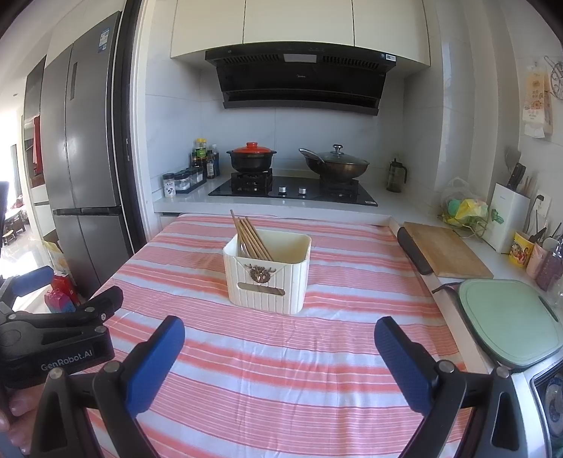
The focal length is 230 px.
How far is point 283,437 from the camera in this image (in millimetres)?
217

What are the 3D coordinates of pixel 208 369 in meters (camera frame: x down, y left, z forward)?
(0.228, 0.121, 0.317)

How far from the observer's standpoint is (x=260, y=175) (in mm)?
1139

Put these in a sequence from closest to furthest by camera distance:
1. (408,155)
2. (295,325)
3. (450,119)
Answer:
(295,325) → (450,119) → (408,155)

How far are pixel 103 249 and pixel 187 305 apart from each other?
986 millimetres

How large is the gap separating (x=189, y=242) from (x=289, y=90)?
93.7cm

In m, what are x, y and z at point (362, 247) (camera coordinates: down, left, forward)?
(0.058, -0.260, 0.710)

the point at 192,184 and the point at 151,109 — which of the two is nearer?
the point at 151,109

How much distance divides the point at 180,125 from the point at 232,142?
36.3cm

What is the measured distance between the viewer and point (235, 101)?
3.841ft

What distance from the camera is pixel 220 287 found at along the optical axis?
518mm

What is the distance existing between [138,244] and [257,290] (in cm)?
82.6

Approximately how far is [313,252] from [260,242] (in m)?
0.221

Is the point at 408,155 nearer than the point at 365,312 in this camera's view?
No

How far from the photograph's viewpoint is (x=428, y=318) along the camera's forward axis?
0.418 metres

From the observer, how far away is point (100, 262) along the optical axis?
1070 mm

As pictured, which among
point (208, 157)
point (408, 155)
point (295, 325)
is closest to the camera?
point (295, 325)

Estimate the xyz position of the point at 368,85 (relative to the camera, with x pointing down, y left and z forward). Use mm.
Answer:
(-766, -455, 989)

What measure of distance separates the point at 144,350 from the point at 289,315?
0.392m

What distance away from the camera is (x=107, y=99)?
0.688 meters

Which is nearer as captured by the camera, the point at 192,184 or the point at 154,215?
the point at 154,215

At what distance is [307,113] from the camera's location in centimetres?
125.0

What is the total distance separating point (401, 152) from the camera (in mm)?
1208
